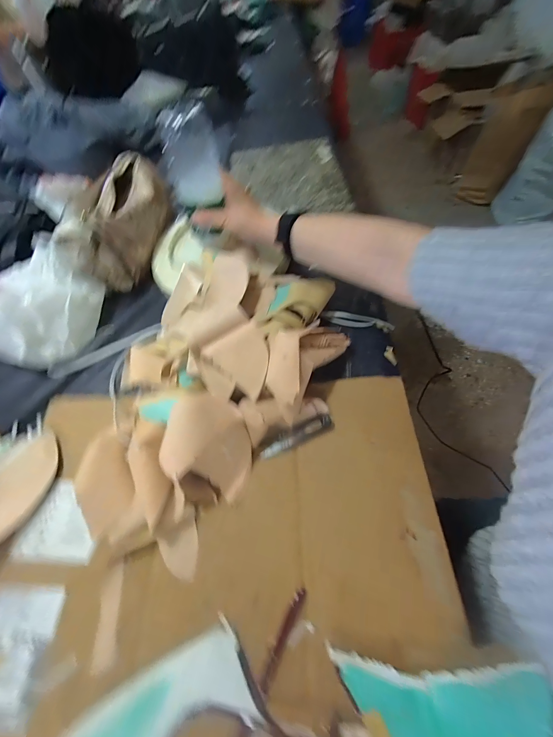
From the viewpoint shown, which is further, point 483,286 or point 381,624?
point 381,624

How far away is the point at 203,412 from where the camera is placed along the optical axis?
32.2 centimetres

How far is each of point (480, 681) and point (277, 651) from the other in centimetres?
16.0

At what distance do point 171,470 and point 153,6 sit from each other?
1213mm

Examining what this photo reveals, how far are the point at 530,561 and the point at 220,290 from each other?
0.42 meters

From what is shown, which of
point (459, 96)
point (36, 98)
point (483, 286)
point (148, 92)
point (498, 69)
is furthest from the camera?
point (498, 69)

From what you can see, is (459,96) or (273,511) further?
(459,96)

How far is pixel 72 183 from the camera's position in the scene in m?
0.64

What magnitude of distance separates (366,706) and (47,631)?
0.986 feet

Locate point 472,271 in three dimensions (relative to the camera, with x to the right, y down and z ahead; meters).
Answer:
(0.153, -0.076, 0.234)

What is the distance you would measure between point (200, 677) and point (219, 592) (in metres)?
0.06

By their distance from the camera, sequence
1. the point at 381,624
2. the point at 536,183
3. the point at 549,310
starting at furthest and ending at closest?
the point at 536,183 > the point at 381,624 > the point at 549,310

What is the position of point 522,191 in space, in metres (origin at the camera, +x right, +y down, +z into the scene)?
(1.138, -0.819, 1.384)

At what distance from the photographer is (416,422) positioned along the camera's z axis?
1.11 m

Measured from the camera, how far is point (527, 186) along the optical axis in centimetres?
136.4

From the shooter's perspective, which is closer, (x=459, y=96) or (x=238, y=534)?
(x=238, y=534)

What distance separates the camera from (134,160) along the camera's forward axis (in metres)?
0.53

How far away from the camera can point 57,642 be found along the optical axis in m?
0.29

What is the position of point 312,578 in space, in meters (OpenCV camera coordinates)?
(0.036, 0.209, 0.298)

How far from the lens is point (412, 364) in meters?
1.17

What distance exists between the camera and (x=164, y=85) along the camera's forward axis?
0.84 meters

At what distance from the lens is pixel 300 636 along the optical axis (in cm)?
27.4

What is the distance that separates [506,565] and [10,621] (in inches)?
17.64
